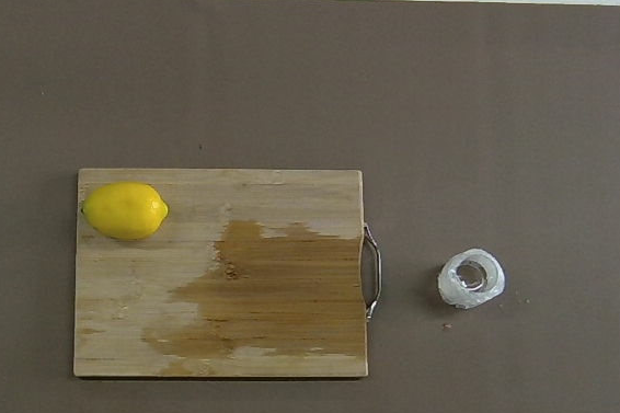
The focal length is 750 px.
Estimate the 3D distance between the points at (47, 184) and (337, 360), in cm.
39.9
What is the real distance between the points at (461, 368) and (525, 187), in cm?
23.3
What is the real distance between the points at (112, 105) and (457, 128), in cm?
42.1
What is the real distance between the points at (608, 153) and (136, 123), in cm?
57.0
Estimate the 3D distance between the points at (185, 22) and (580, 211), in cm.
52.8
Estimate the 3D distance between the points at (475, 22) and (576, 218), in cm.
27.1
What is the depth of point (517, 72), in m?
0.925
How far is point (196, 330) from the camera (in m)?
0.855
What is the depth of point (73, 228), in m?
0.881
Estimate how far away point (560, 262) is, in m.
0.889
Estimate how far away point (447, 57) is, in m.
0.925
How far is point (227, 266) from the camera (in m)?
0.866
